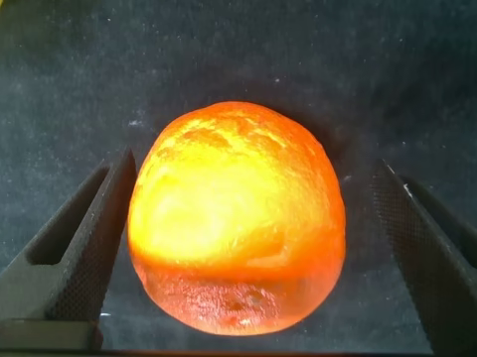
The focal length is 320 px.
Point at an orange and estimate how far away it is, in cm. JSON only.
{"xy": [235, 218], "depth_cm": 7.8}
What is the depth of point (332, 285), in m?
0.096
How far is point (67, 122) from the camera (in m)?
0.132
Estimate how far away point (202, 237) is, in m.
0.080
